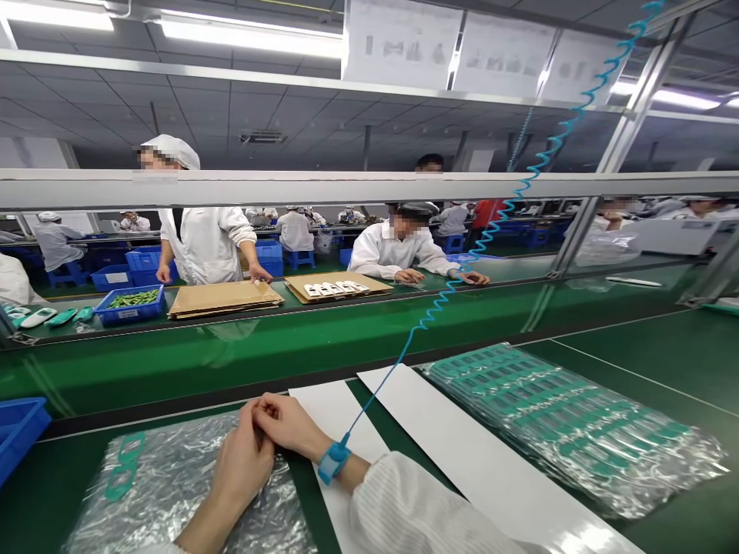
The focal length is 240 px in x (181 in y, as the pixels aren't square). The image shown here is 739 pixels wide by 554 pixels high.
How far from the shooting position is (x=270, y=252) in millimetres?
2882

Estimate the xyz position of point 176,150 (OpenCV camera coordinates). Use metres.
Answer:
(-0.757, -0.693, 0.768)

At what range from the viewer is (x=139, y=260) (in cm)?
237.1

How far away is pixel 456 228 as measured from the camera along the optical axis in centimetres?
532.7

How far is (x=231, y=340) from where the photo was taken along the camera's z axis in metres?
1.30

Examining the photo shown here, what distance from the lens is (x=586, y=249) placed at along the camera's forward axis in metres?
1.91

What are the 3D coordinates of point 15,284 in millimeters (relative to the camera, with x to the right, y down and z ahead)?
(-1404, 46, 570)

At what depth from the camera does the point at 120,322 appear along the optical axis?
0.57 m

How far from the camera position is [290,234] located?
3.38 m

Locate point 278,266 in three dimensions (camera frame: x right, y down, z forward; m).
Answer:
(-1.289, -0.192, 3.270)

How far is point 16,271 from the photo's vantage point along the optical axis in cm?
59.8

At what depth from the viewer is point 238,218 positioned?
986 millimetres
